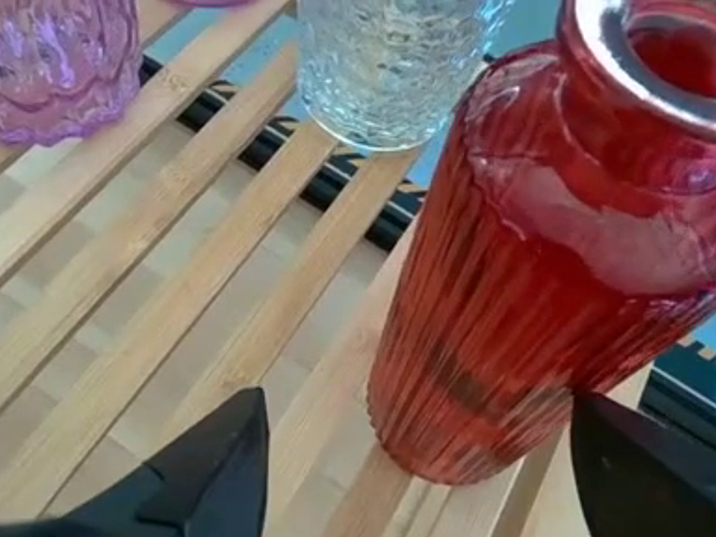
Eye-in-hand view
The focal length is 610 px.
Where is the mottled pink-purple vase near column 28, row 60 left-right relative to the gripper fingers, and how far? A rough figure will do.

11 centimetres to the left

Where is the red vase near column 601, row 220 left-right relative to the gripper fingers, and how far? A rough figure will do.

2 centimetres to the right

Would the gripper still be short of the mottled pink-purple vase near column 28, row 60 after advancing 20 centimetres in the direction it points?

no

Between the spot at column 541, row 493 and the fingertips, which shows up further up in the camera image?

the fingertips

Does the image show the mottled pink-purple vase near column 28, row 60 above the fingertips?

yes

